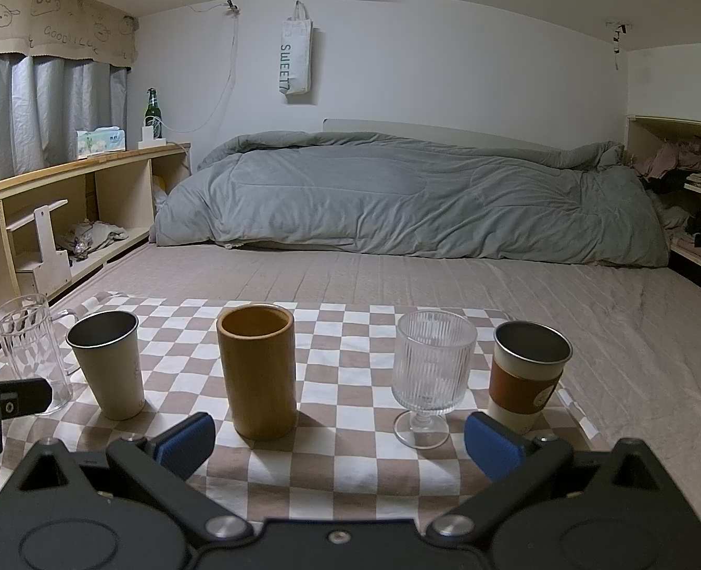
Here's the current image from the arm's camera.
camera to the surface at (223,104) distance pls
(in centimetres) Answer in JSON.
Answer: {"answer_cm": 141.6}
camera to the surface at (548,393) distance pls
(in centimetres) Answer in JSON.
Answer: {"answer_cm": 33.6}
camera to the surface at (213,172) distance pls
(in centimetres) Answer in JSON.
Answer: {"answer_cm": 121.5}
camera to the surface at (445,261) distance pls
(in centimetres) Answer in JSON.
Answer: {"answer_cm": 115.2}
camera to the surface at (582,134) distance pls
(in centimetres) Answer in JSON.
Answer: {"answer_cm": 141.4}
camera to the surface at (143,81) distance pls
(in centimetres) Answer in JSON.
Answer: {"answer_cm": 136.3}
